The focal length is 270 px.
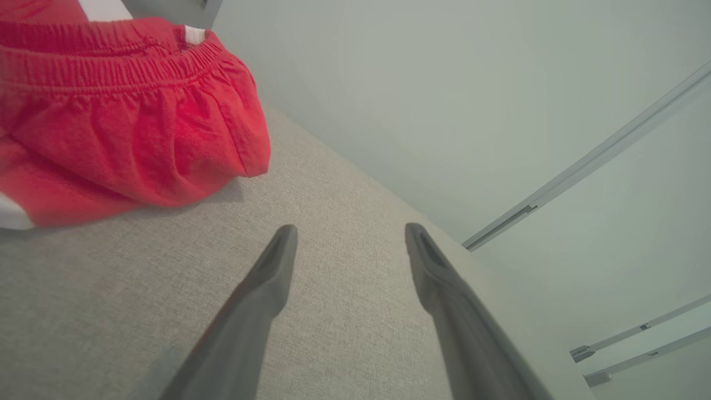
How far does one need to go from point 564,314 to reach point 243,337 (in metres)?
1.471

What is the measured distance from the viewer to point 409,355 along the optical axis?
243 mm

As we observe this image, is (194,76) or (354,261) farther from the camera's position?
(354,261)

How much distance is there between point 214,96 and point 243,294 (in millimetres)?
150

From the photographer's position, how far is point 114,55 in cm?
13.9

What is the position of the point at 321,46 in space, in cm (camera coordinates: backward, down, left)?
(-62.3, -33.4, 7.2)

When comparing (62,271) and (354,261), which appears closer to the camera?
(62,271)

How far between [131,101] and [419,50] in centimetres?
60.9

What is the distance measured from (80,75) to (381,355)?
0.868ft

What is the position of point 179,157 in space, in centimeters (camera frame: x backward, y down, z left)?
(-16.4, -2.1, 10.5)

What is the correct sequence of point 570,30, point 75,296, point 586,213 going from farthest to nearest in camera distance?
1. point 586,213
2. point 570,30
3. point 75,296

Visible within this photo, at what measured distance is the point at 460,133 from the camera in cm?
71.5

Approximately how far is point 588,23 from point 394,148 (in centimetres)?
50.5

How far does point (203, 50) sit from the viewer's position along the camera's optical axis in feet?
0.613

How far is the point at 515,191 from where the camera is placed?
80.7 cm

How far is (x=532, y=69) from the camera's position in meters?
0.620

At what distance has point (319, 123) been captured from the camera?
2.373 feet

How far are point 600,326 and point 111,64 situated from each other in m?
1.711

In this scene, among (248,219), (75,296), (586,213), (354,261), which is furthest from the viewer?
(586,213)

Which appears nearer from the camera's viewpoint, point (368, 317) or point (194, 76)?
point (194, 76)

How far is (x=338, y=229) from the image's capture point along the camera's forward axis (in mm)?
295

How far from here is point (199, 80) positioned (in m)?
0.177

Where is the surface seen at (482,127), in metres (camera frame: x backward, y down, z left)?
(-0.705, -0.167, -0.336)
